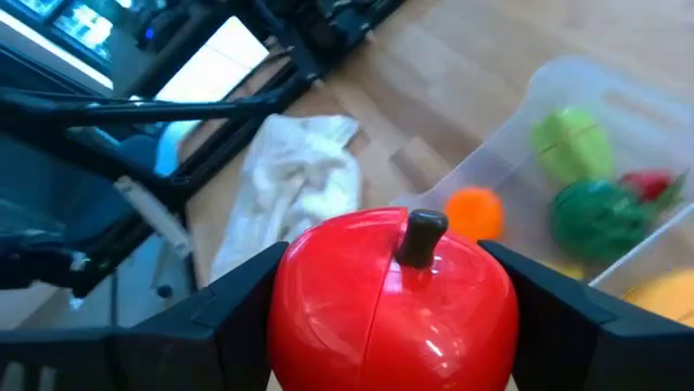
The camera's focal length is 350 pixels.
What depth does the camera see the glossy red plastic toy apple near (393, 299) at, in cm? roughly 7.0 cm
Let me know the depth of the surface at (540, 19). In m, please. roughly 0.387 m
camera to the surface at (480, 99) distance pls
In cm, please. roughly 38.3 cm
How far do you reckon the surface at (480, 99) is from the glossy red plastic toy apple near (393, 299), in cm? roughly 36.3 cm
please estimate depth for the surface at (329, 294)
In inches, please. roughly 2.9 in
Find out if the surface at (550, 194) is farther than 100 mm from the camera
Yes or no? yes
